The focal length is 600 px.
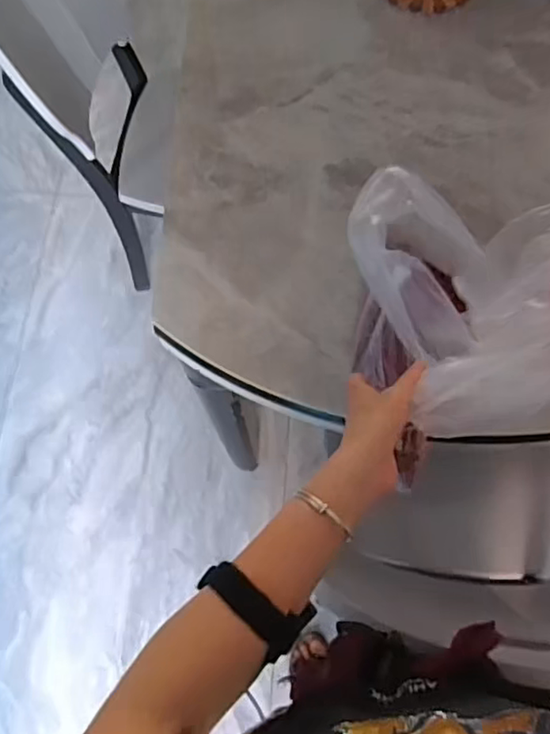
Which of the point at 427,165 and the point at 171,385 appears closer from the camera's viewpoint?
the point at 427,165

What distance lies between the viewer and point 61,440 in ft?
4.935

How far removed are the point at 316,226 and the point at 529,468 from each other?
1.771 ft

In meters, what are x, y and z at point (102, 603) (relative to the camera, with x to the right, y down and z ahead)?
(-0.404, 0.555, 1.409)

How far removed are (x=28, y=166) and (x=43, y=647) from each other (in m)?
1.363

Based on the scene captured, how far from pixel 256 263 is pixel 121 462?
809 millimetres

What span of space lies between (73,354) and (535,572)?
1.205m

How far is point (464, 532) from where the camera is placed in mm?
1063

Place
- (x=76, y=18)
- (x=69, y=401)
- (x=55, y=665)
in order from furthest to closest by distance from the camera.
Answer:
(x=69, y=401) > (x=55, y=665) > (x=76, y=18)

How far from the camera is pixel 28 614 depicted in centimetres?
138.3

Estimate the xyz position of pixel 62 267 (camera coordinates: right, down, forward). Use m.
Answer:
(-0.595, -0.278, 1.703)

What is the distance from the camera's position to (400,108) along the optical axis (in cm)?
91.1

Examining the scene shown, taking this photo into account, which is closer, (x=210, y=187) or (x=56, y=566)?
(x=210, y=187)

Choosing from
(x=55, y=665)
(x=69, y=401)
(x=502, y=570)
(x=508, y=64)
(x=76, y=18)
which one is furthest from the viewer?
(x=69, y=401)

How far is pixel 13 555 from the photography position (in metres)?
1.420

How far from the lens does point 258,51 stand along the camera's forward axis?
38.90 inches

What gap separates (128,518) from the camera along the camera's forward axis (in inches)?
56.89

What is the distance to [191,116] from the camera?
93.0 cm

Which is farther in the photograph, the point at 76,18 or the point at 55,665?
the point at 55,665

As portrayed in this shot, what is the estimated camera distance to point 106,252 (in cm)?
168.7

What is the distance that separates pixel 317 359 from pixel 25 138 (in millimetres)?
1567

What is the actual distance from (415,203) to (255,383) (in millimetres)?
305

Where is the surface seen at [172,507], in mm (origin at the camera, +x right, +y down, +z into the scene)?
(-247, 337, 1448)
